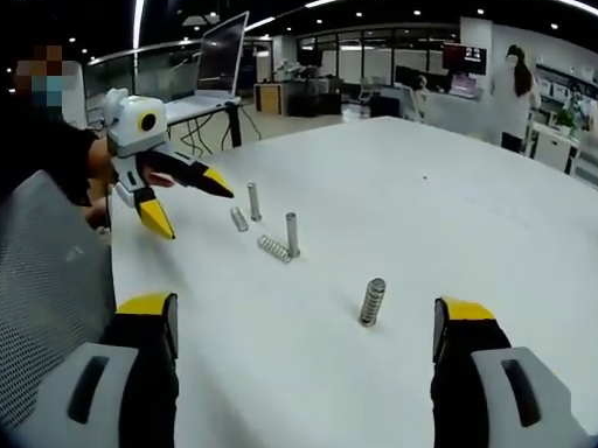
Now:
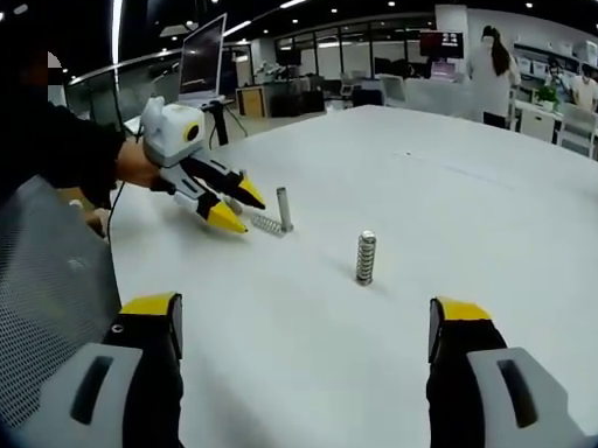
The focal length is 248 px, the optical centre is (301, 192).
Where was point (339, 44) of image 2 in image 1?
[361, 49]
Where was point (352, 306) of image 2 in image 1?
[351, 348]
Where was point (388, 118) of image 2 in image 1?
[405, 133]
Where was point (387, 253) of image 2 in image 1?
[394, 293]
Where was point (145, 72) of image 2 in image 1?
[165, 59]
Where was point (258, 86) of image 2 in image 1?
[277, 84]
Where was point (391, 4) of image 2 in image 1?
[417, 13]
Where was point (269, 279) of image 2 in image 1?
[270, 309]
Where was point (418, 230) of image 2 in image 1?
[428, 268]
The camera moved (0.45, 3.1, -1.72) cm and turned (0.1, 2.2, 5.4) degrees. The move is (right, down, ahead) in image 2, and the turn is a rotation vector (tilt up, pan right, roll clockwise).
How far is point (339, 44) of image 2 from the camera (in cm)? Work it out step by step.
Same point in image 1: (361, 49)
Lens distortion: too large to triangulate
Depth by eye ≈ 542.8 cm
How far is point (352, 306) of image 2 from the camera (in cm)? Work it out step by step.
Same point in image 1: (351, 348)
Lens distortion: too large to triangulate
Depth by eye ≈ 20.2 cm
